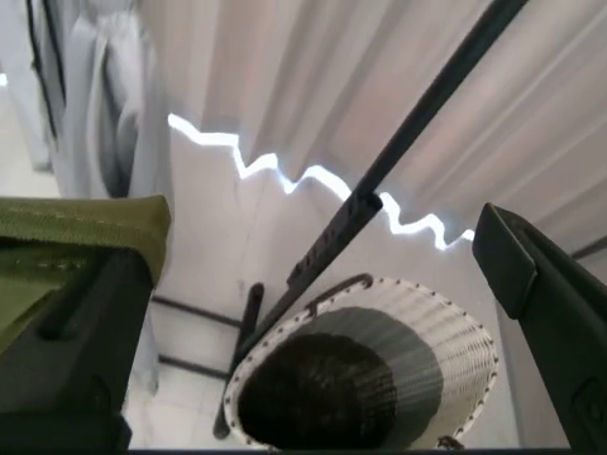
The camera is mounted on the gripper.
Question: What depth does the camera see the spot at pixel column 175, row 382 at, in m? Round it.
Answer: 1.00 m

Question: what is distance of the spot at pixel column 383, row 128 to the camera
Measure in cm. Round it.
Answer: 130 cm

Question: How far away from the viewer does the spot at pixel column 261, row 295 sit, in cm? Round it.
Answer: 118 cm

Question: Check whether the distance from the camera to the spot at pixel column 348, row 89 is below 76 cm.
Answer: Nope

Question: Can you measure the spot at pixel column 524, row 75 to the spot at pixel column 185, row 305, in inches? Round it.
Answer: 43 in

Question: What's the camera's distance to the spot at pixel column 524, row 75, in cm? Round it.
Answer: 109 cm

